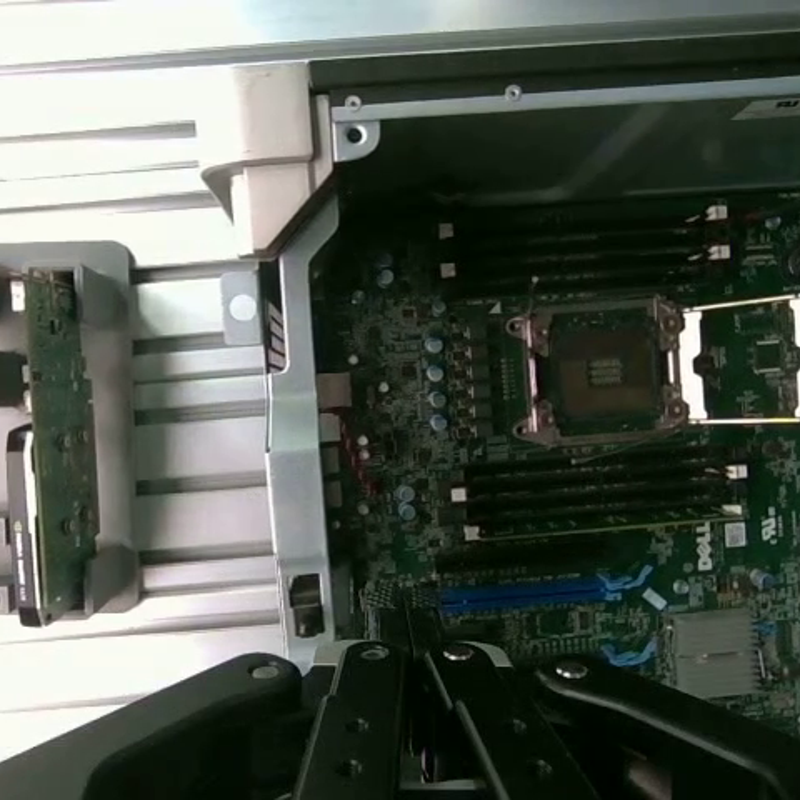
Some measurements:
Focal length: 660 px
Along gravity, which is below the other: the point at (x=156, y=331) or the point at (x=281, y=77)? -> The point at (x=156, y=331).
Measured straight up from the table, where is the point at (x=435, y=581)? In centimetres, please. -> 1.6 centimetres.
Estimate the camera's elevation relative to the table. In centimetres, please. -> 36.9 centimetres.
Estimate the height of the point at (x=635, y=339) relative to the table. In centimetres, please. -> 1.7 centimetres.
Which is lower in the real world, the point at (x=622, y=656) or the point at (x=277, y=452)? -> The point at (x=622, y=656).
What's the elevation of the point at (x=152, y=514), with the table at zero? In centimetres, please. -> 0.0 centimetres.
